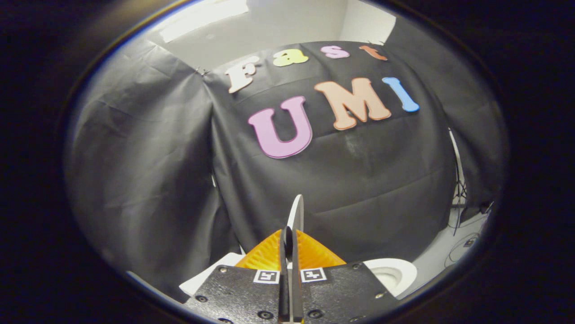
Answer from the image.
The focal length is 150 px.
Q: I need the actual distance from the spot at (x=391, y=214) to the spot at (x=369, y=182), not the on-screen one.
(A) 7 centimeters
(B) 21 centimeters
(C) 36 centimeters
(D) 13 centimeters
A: B
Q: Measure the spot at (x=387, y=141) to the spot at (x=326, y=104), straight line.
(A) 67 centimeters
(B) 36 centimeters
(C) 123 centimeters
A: B
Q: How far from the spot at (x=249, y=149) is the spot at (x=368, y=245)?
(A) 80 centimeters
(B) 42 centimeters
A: A
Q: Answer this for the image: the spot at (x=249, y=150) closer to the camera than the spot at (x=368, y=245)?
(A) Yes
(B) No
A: B
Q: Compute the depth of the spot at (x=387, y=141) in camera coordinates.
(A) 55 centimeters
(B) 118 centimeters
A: A
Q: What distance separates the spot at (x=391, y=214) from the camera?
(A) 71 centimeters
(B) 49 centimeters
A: B
